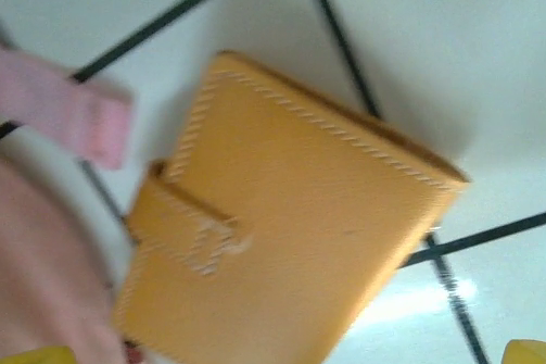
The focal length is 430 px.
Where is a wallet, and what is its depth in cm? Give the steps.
Pixel: (278, 226)
Endpoints: (151, 168), (372, 298)
Apparent size = sqrt((372 - 151)^2 + (298 - 168)^2) = 256 px
Physical size ≈ 7.5 cm
Distance = focal length * physical size / apparent size = 430 * 7.5 / 256 = 12.6 cm
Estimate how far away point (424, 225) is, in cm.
11.3
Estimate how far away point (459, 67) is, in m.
0.114
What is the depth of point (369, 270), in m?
0.121
